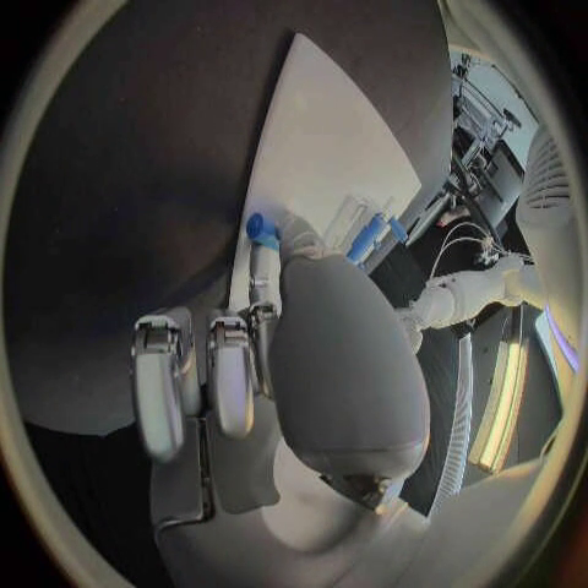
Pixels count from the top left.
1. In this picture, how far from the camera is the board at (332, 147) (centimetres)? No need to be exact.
approximately 10 cm
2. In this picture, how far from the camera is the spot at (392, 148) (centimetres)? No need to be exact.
approximately 13 cm
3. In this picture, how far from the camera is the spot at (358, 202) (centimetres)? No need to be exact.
approximately 15 cm
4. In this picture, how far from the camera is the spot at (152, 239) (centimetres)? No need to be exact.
approximately 7 cm
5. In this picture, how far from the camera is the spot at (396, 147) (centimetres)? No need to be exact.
approximately 13 cm
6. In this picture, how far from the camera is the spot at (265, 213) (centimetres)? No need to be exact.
approximately 11 cm
